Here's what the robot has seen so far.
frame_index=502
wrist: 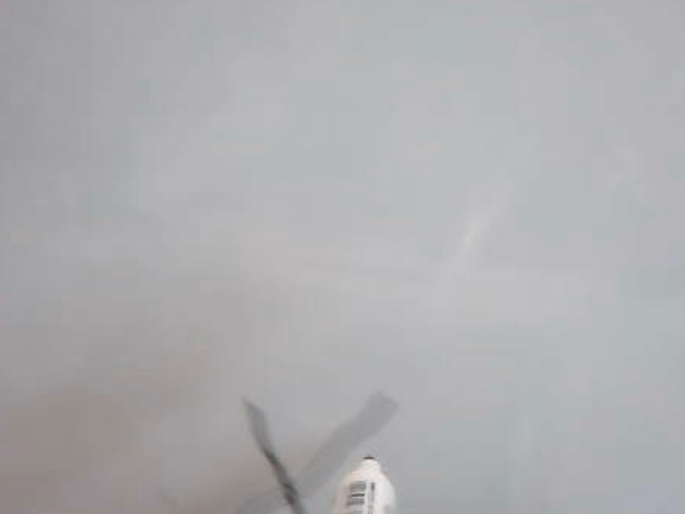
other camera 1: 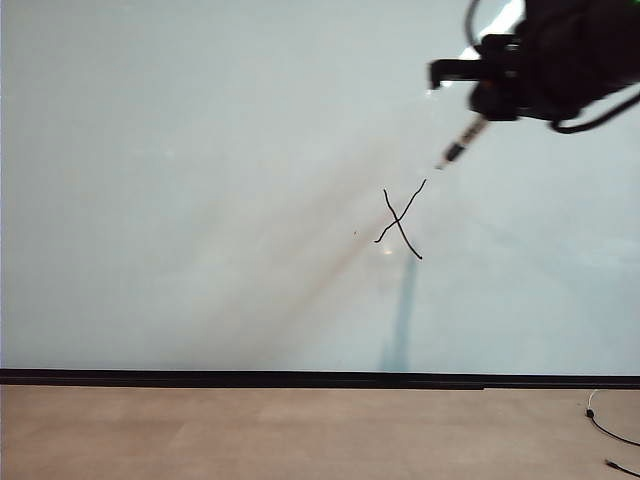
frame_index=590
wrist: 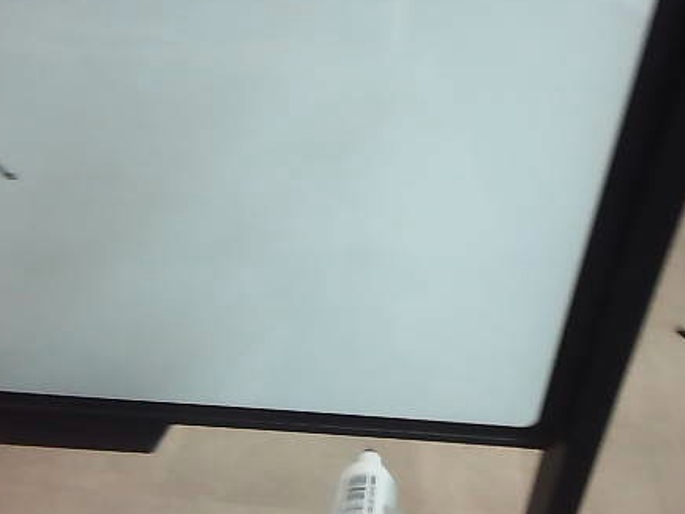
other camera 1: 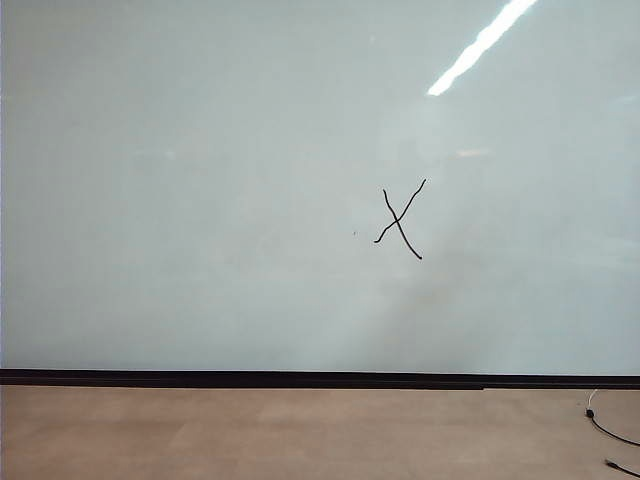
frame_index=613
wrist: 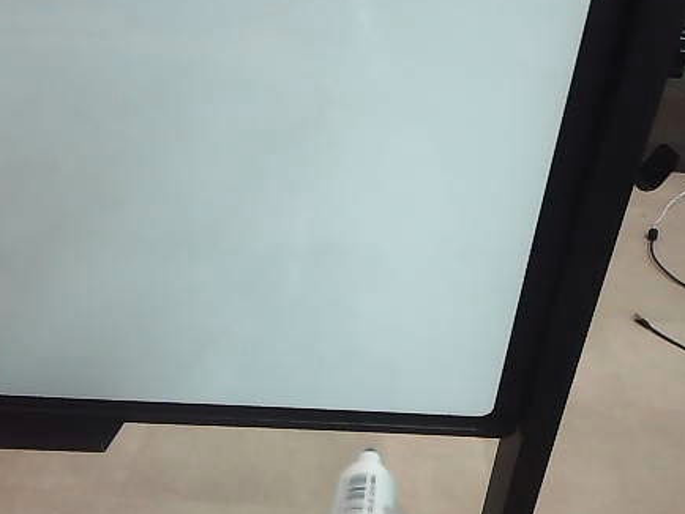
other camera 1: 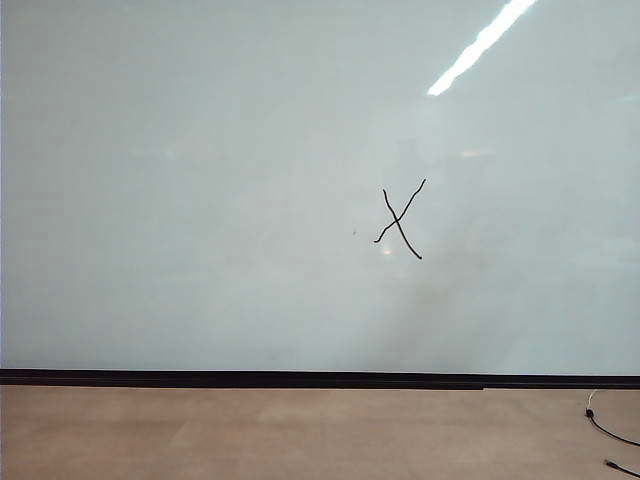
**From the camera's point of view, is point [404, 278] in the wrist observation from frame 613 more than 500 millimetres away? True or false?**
false

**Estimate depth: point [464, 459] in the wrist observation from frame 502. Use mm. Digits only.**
244

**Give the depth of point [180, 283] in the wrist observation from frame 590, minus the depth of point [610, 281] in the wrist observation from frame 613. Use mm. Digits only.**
-1457

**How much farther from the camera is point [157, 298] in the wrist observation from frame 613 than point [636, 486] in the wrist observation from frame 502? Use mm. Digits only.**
146

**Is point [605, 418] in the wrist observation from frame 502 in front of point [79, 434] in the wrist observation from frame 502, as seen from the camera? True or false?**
true

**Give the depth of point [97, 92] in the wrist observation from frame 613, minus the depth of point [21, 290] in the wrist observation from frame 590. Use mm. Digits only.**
-64

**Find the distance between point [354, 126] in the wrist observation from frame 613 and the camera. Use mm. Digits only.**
324

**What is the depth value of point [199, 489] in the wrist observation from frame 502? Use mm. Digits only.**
283

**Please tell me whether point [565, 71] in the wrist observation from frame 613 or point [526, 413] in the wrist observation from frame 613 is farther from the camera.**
point [526, 413] in the wrist observation from frame 613

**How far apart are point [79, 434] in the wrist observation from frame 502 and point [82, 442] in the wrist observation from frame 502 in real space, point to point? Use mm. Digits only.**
4

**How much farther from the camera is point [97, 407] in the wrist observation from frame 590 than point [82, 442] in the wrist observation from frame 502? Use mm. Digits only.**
125

